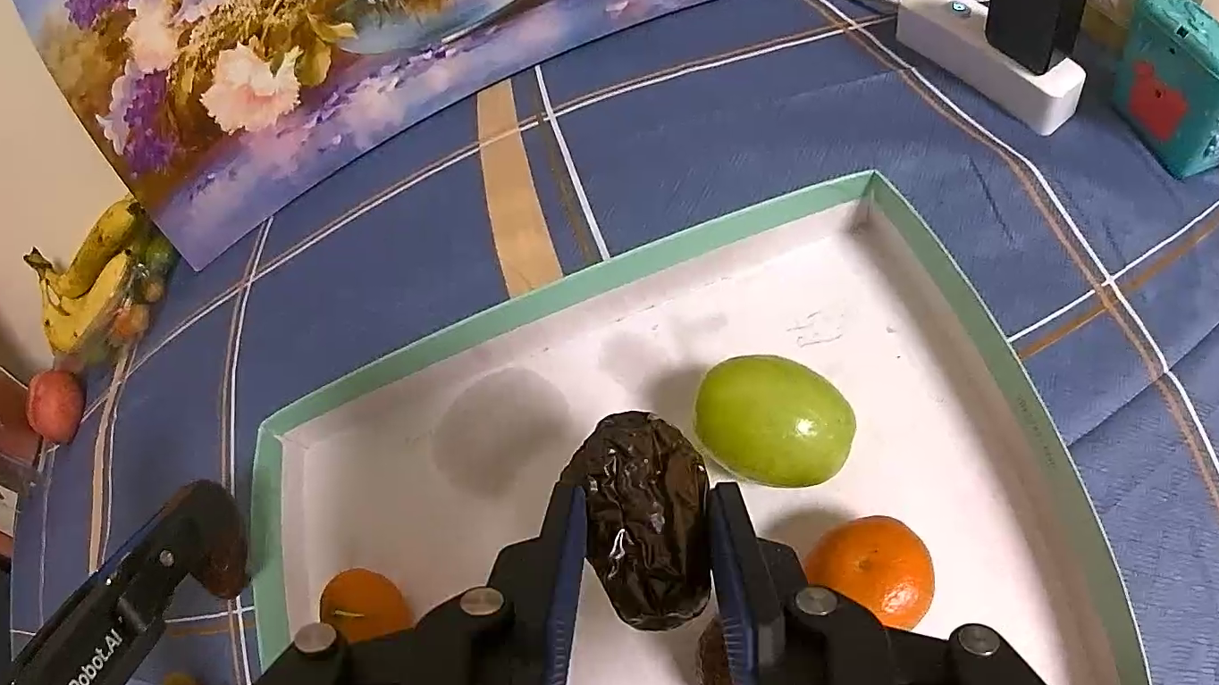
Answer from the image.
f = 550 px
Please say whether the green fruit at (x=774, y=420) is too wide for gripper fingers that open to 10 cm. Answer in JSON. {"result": false}
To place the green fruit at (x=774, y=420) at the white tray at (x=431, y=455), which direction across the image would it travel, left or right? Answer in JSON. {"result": "left"}
